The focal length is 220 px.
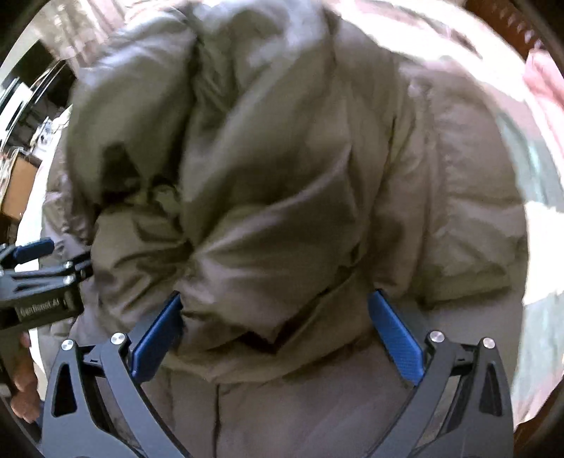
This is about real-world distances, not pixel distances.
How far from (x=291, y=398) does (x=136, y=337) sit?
4.38 inches

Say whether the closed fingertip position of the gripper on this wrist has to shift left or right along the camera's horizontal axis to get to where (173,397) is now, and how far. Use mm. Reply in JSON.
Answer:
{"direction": "left", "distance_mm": 86}

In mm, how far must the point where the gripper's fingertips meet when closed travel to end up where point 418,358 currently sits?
88

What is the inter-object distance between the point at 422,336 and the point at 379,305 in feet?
0.107

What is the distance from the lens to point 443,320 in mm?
128

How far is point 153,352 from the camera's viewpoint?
6.9cm

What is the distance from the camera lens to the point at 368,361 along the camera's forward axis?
0.414 feet

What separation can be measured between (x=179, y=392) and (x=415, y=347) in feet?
0.549

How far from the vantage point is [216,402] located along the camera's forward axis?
11.9cm

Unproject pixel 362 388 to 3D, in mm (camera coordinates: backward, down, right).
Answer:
(-114, 112, 58)

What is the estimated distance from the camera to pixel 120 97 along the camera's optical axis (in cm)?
7.7

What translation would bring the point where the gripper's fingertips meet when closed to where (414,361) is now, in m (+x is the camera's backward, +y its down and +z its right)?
(0.071, 0.013, 0.050)

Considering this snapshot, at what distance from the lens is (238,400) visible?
0.120 metres

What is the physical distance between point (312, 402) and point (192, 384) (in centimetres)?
9.1

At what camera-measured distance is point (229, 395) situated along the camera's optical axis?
0.402ft

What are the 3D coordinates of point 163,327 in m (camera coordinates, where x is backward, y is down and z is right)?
(-0.080, 0.043, -0.052)

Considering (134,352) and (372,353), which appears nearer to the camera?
(134,352)

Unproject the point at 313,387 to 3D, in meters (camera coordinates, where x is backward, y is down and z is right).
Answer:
(-0.121, 0.110, 0.024)

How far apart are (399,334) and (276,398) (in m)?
0.101

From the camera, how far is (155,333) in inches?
2.91

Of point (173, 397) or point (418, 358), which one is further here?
point (173, 397)

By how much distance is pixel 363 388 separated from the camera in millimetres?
114
